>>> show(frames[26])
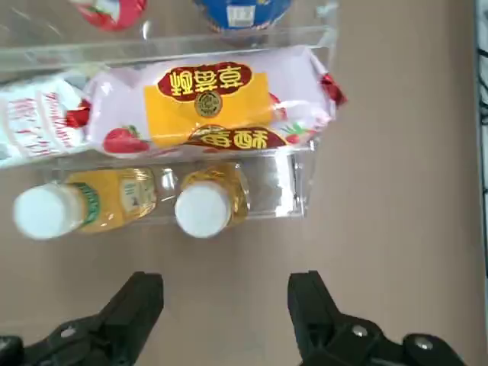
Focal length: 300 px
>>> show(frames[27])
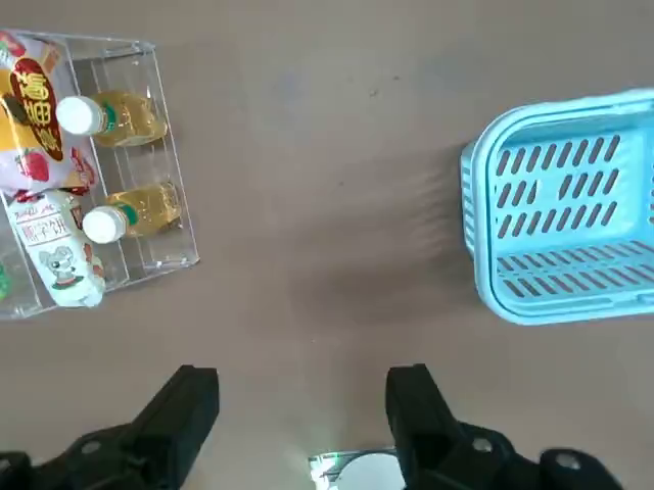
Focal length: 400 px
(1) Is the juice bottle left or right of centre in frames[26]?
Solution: Left.
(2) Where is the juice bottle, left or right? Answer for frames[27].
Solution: Left.
